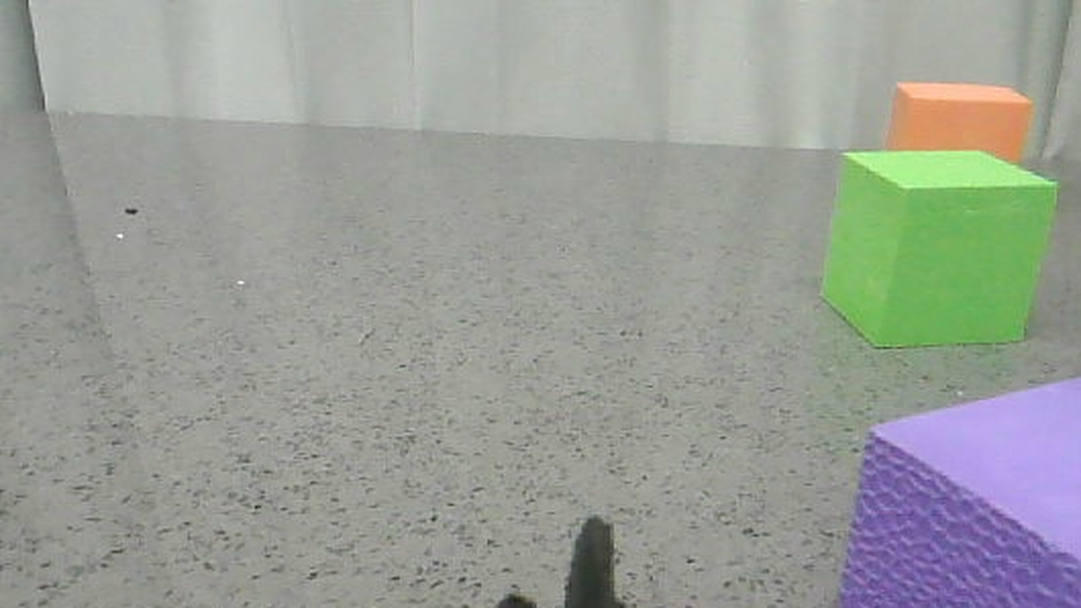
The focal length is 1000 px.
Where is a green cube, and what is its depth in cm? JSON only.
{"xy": [941, 233], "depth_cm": 36.9}
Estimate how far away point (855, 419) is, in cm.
33.2
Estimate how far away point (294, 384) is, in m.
0.347
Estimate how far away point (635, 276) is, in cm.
45.8
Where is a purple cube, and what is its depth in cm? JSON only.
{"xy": [1031, 606], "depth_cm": 16.9}
